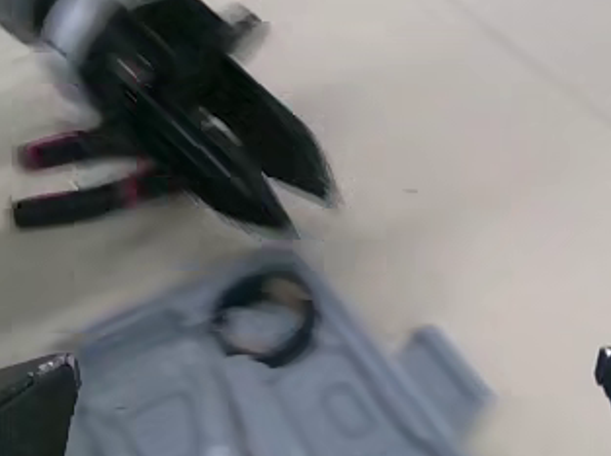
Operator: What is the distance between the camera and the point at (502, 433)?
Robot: 28.3cm
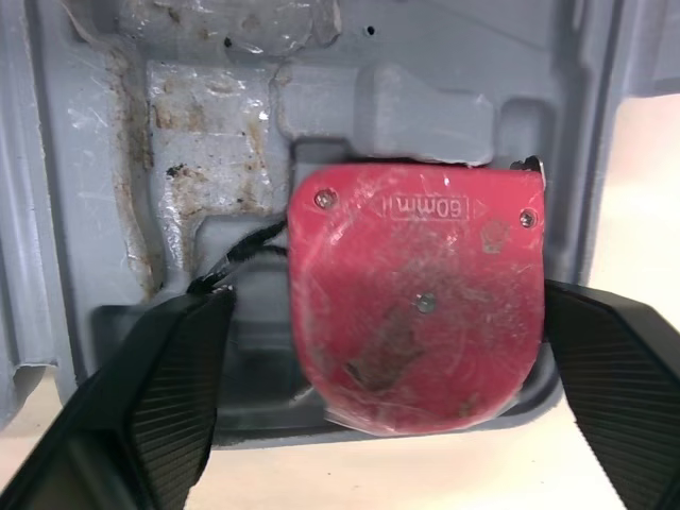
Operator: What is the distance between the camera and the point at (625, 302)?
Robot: 7.6cm
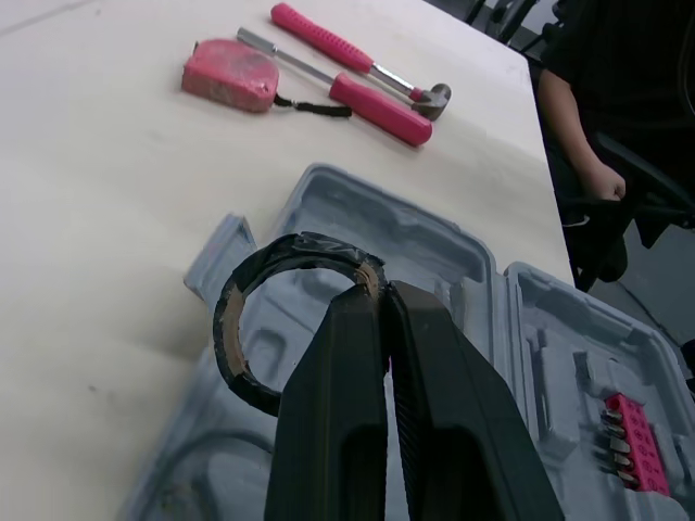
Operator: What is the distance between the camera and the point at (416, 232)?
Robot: 24.5cm
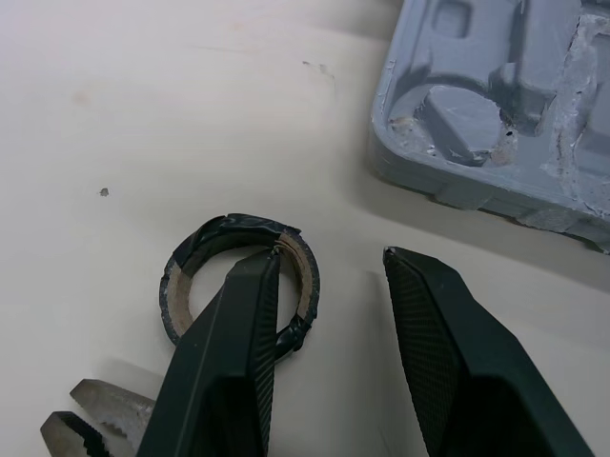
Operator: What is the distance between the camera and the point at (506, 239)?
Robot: 11.3cm
